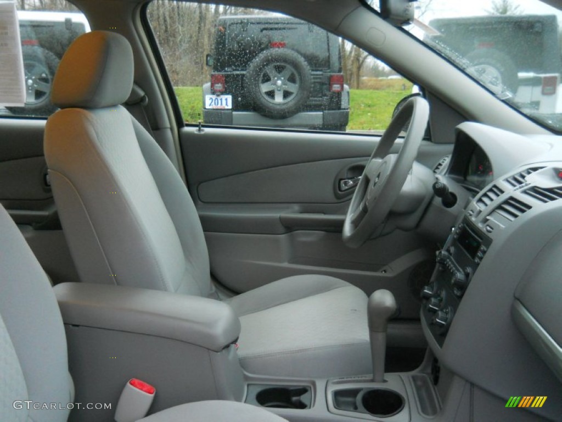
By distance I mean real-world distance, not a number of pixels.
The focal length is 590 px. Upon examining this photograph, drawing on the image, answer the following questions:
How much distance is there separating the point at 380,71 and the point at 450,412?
4.22 feet

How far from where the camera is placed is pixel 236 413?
1129mm

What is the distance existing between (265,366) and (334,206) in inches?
43.4

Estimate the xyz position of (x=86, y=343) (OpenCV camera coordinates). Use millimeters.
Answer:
(-446, 304, 1361)

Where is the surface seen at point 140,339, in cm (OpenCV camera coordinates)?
(-32, 29, 134)

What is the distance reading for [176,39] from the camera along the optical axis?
103 inches

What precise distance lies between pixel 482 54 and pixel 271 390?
4.44 feet

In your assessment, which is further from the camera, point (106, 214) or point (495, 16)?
point (495, 16)

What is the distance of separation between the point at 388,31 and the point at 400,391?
1.18m

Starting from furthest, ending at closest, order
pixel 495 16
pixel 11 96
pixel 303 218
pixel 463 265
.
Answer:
pixel 303 218 → pixel 495 16 → pixel 463 265 → pixel 11 96

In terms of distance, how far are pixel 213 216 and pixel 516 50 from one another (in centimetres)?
136

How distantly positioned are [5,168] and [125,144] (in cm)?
131

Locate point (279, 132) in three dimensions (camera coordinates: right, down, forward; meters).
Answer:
(-0.01, -0.35, 2.60)

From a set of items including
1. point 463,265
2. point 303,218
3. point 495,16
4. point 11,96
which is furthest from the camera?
point 303,218

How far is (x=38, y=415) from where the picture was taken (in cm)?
105

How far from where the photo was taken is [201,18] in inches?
97.3

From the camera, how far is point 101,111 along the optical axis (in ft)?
5.00

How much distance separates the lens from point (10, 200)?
2.65 m

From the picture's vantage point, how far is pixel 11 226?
1.11 meters

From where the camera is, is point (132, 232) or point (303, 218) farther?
point (303, 218)

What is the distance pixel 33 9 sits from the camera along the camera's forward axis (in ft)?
7.91

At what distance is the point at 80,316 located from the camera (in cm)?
135

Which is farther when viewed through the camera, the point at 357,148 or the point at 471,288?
the point at 357,148
